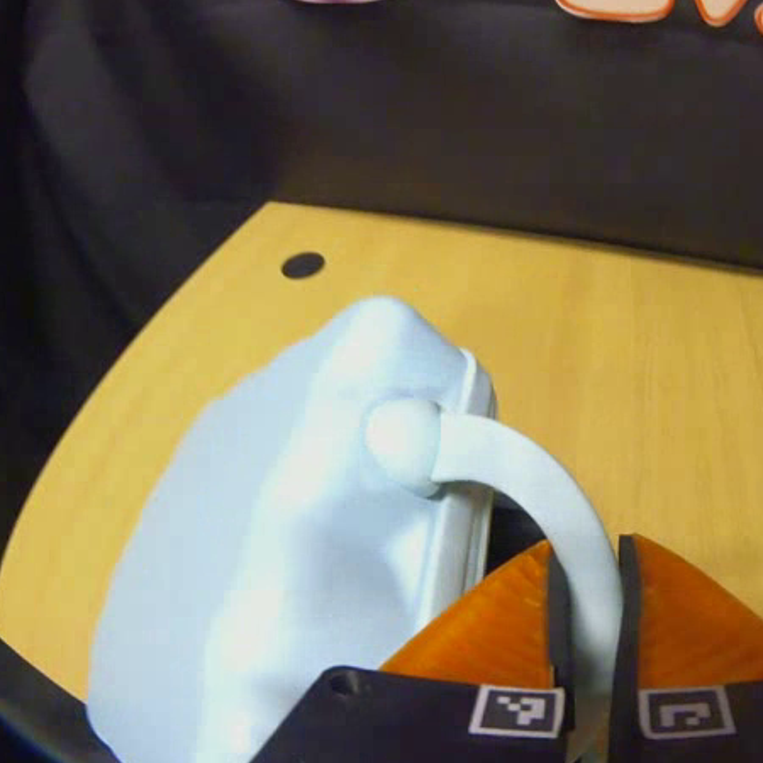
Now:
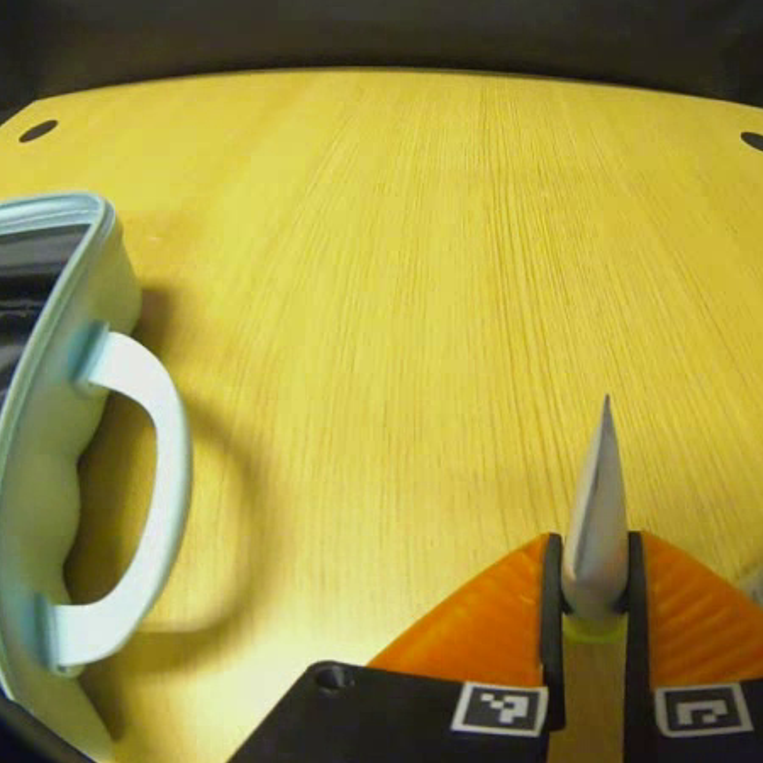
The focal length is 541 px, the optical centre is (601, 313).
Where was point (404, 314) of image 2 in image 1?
[736, 542]
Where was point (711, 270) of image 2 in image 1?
out of view
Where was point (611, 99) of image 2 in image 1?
out of view
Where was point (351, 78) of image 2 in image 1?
[627, 262]
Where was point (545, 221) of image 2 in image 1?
out of view
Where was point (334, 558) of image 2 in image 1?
hidden
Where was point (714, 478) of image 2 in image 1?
out of view
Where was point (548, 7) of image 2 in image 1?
out of view
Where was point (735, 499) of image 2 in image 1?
out of view
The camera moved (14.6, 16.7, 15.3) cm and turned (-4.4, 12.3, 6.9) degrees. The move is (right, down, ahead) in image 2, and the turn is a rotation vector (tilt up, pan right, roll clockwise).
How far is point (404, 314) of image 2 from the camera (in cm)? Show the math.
In image 1: (736, 542)
Lens distortion: too large to triangulate
Estimated depth ≈ 26.9 cm
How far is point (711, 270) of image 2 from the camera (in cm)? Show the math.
In image 1: out of view, so can't triangulate
Estimated depth ≈ 35.5 cm
